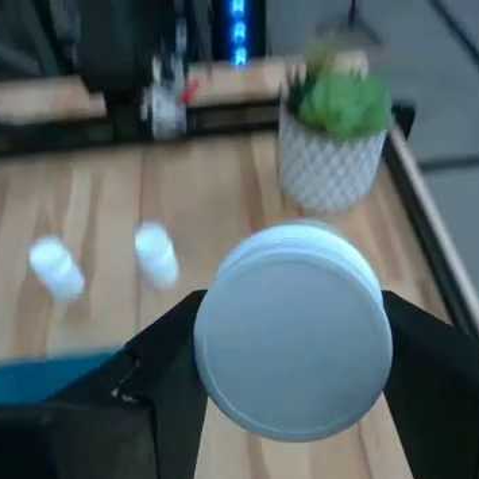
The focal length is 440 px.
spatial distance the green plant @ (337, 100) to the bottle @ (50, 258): 14.0 inches.
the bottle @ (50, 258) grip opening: 1.6 inches.
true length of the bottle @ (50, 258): 3.2 inches.
